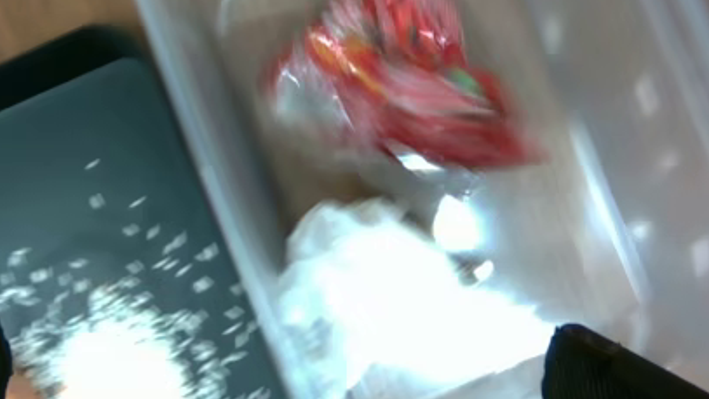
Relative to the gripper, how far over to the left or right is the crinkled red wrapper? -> 1.7 inches to the right
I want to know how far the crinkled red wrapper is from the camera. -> 10.2 inches
